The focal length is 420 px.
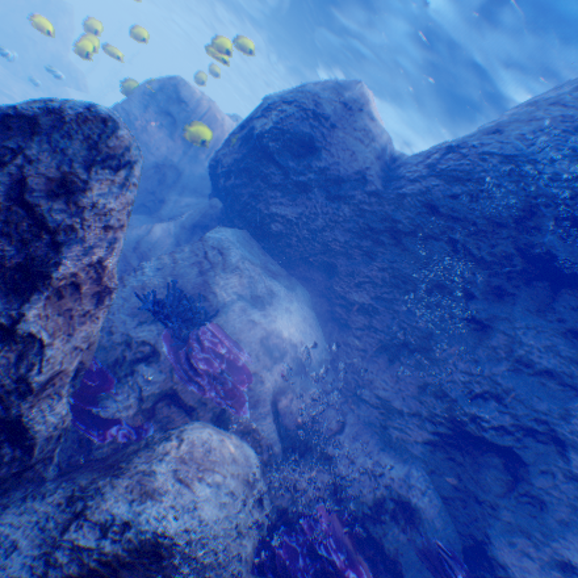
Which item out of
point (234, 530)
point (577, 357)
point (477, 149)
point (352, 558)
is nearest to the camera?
point (234, 530)

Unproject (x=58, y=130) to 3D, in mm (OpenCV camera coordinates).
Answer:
(-1927, -1343, 3553)

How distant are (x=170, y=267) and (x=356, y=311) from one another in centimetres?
322

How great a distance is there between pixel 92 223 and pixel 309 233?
14.4ft

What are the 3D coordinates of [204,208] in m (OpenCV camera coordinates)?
(-1.89, -1.86, 9.51)

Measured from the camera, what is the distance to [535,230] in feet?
19.9

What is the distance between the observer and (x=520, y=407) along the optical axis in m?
5.95

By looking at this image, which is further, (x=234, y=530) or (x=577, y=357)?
(x=577, y=357)

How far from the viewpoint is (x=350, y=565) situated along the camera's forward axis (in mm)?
4621

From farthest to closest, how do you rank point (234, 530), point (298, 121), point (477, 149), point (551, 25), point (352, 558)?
point (551, 25)
point (298, 121)
point (477, 149)
point (352, 558)
point (234, 530)

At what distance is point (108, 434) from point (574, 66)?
11.8 meters

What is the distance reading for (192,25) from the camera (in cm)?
4004

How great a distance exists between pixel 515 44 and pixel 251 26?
20.6m

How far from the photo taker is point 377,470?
19.8 feet

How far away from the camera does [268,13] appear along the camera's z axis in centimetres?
2154

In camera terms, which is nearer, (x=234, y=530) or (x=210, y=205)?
(x=234, y=530)

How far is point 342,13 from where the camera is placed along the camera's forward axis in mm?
15476

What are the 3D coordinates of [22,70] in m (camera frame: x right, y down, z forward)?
(-17.46, -14.52, 27.72)

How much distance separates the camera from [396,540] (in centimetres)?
583

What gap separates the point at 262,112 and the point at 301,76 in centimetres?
2083

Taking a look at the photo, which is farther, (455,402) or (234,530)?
(455,402)

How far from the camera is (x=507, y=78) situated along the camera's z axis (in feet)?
36.9

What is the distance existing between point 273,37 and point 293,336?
23113 millimetres
